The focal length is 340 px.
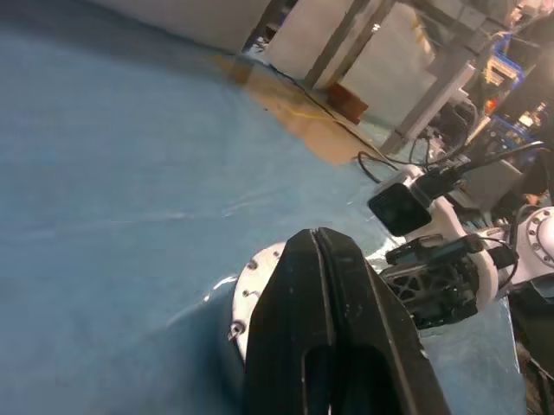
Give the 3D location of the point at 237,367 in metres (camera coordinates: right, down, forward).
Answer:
(-0.019, 0.075, 0.162)

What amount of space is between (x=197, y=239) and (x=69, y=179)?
0.092m

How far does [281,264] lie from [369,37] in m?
1.112

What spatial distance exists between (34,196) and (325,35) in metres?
0.976

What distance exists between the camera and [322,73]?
103.0 centimetres

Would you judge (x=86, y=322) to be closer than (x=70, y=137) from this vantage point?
Yes

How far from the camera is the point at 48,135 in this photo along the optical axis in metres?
0.243

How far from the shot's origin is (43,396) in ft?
0.412

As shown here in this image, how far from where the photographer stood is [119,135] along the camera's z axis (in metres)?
0.292

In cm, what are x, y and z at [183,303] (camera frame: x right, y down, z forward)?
(-5.3, 5.3, 19.2)

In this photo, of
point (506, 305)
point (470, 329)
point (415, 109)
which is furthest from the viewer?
point (415, 109)

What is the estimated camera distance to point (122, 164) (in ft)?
0.861

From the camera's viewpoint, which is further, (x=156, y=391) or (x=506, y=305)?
(x=506, y=305)

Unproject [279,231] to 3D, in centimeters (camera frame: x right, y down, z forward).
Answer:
(0.1, 1.9, 31.0)

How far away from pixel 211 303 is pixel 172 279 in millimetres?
27

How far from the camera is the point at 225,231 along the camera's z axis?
26.6 cm

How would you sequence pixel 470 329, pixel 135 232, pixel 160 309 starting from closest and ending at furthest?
1. pixel 160 309
2. pixel 135 232
3. pixel 470 329

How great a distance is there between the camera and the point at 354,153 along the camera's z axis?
73.7 centimetres

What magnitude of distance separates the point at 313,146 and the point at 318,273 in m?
0.543

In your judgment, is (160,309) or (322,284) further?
(160,309)

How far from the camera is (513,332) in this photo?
43.5 centimetres

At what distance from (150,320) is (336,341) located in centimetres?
13.9

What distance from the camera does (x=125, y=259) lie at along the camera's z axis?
0.637ft
